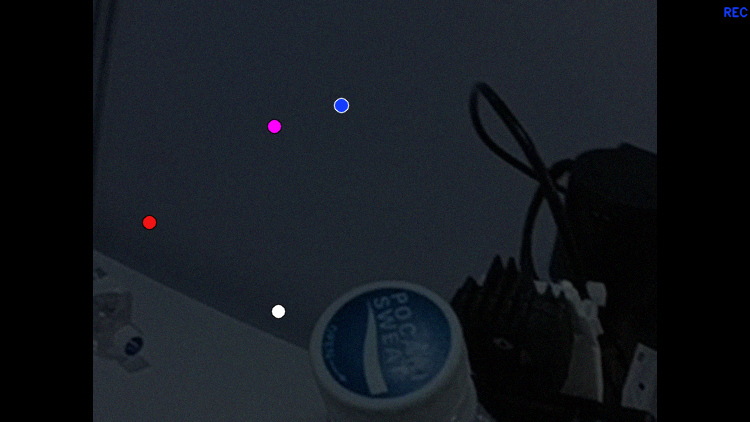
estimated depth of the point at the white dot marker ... 88.6cm
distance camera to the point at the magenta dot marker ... 81.4cm
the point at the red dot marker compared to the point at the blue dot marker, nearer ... the point at the blue dot marker
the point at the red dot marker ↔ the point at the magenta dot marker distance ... 25.3cm
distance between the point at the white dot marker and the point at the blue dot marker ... 29.2cm
